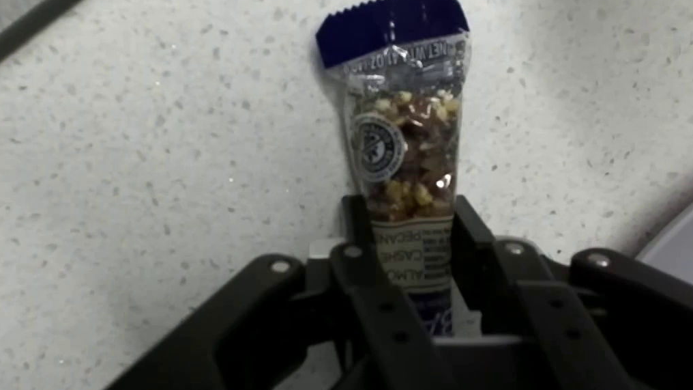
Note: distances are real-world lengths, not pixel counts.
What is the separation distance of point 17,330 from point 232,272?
82mm

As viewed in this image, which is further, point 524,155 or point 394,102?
point 524,155

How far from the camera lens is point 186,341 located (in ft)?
0.306

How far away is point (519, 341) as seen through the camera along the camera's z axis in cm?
9.8

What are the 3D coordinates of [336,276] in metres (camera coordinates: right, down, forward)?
(-0.002, 0.019, 0.117)

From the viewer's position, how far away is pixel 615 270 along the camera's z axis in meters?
0.122

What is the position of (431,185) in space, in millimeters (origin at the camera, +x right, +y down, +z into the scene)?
(25, -3, 152)

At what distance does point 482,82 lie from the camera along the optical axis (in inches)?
6.55

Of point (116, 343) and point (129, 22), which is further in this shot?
point (116, 343)

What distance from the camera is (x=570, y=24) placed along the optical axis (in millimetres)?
163

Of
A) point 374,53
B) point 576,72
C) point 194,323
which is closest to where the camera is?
point 194,323

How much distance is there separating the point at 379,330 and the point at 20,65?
143 mm

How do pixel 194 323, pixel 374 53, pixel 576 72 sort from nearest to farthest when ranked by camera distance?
pixel 194 323, pixel 374 53, pixel 576 72

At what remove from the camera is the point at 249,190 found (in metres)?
0.170

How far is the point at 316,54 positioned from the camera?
16.0 centimetres

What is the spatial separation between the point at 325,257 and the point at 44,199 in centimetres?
10.3

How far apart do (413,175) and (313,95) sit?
43mm

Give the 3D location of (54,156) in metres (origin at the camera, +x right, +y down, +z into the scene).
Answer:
(-0.098, -0.013, 0.162)

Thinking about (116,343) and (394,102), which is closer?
(394,102)

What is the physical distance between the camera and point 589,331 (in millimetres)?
92

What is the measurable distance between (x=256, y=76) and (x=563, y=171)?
0.110 metres

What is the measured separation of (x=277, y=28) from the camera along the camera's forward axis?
0.513 feet
